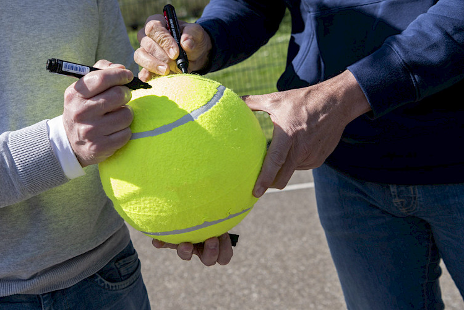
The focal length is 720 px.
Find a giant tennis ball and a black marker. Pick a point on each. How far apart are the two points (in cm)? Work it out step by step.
Giant tennis ball: at (185, 160), depth ≈ 92.3 cm
Black marker: at (83, 70), depth ≈ 93.3 cm
Difference across the image ≈ 17.6 cm
Depth difference = 93.3 − 92.3 = 1.0 cm
Total distance = √(difference across the image² + depth difference²) = √(17.6² + 1.0²) = 17.6 cm
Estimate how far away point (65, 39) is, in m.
1.084
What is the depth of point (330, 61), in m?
1.215
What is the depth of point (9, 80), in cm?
104.8
